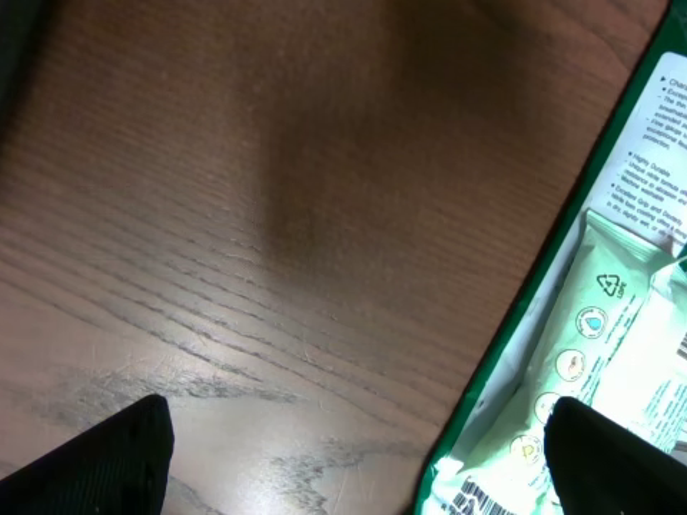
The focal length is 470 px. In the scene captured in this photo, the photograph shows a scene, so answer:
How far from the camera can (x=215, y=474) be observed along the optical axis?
0.209 metres

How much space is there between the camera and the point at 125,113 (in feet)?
0.614

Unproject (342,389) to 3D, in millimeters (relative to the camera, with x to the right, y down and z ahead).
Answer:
(0, 59, 209)

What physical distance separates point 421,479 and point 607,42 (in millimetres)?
215

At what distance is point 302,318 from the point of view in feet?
0.667

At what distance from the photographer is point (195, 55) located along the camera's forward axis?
187 millimetres

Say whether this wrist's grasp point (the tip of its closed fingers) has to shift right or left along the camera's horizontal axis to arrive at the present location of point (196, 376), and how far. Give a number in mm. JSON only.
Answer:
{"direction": "left", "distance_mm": 65}

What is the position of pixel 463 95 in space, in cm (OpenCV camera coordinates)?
(5.1, -7.0, 19.7)

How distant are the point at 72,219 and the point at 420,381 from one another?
0.535 ft

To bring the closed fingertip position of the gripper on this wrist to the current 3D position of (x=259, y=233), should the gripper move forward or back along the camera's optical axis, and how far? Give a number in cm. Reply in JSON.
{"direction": "forward", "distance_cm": 10.2}

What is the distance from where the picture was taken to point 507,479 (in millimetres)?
192

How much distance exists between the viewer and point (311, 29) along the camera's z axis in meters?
0.189

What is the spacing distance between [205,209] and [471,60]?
12.9 centimetres

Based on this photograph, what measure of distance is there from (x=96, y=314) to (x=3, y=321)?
37mm

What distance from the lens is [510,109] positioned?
0.655 feet

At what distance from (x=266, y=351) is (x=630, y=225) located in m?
0.168

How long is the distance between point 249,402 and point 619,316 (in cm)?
15.9

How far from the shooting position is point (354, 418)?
0.211 meters

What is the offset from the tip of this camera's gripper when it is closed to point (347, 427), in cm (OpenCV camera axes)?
(0.0, 4.3, 11.6)

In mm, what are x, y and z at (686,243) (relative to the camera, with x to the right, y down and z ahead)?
(151, -6, 199)

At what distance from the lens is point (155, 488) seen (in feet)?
0.306

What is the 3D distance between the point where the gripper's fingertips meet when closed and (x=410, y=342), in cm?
11.7
